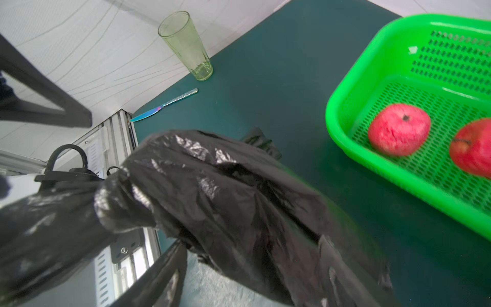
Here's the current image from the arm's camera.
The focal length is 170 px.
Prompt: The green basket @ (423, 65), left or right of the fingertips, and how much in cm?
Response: Right by 31.8 centimeters.

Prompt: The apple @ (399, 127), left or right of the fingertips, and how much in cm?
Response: Right by 22.0 centimeters.

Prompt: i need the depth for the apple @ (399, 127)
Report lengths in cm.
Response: Approx. 25.2 centimeters.

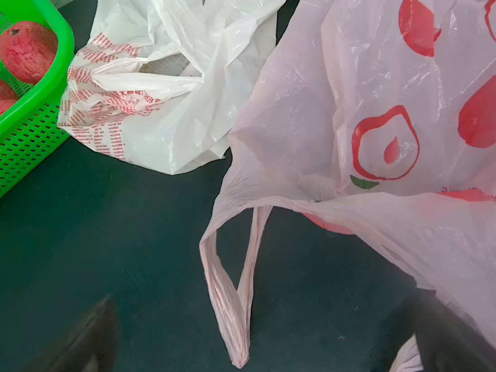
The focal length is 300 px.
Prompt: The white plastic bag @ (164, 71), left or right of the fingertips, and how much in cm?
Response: Left by 9.5 centimeters.

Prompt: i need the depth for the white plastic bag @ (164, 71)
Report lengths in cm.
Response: Approx. 32.0 centimeters.

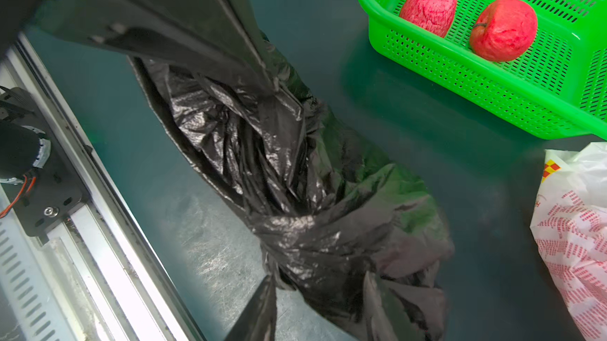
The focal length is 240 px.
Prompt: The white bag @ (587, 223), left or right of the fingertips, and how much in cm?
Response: Right by 29.1 centimeters.

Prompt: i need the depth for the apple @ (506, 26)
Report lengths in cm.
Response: Approx. 31.1 centimeters.

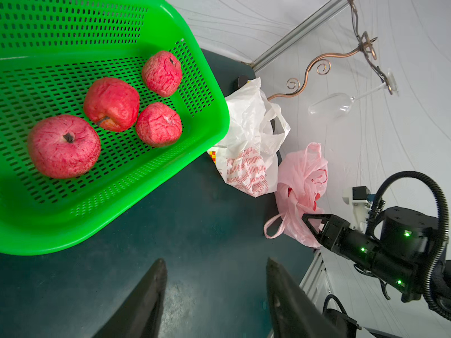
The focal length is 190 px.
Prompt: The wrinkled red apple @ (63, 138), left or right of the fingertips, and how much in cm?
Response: Left by 17.4 centimeters.

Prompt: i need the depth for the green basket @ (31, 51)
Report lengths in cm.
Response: Approx. 25.8 centimeters.

